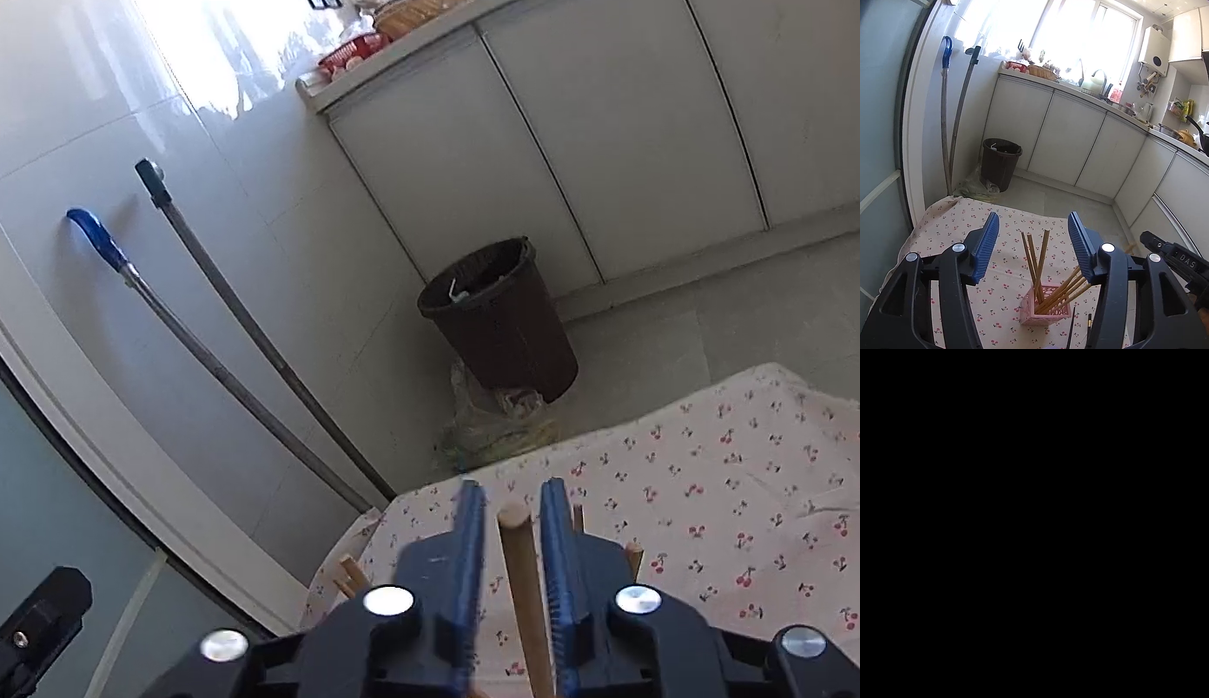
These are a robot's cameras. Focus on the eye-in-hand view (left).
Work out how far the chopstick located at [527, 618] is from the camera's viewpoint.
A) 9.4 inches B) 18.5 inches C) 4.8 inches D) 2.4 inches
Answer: C
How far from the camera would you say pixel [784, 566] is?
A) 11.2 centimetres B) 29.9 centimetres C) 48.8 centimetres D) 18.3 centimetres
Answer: B
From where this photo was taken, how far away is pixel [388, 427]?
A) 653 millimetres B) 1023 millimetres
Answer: B
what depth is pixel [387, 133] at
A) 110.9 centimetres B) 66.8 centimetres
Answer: A
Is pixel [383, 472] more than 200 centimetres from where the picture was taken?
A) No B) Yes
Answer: A
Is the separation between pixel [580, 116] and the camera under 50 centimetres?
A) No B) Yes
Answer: A
